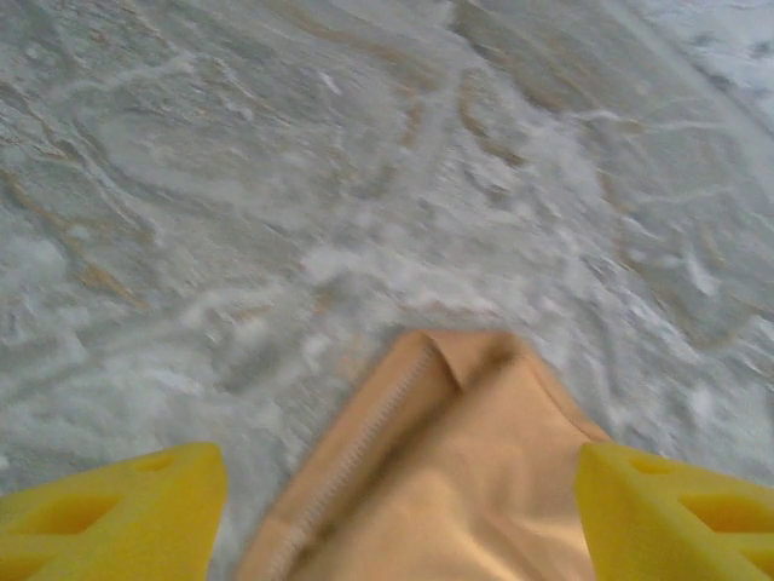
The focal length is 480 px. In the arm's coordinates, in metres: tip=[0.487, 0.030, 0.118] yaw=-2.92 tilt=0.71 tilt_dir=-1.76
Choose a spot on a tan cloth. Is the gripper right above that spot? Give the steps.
Tan cloth: at (439, 478)
Spot straight below the gripper: (318, 428)
Offset right in the image: about 0.050 m
Offset up in the image: about -0.022 m
Image right, in the arm's axes = (cos(yaw), sin(yaw)) = (cos(-2.92), sin(-2.92)) = (-0.976, -0.220)
Image up, in the arm's axes = (-sin(yaw), cos(yaw)) = (0.220, -0.976)
Move = offset right * image right + offset up * image up = 0.050 * (-0.976, -0.220) + (-0.022) * (0.220, -0.976) = (-0.054, 0.010) m
Goal = tip + move = (0.487, 0.030) + (-0.054, 0.010) = (0.433, 0.040) m
Length of the move = sqrt((-0.054)^2 + 0.010^2) = 0.055 m
Lined up (within 0.02 m)? 0.055 >= 0.02, so no
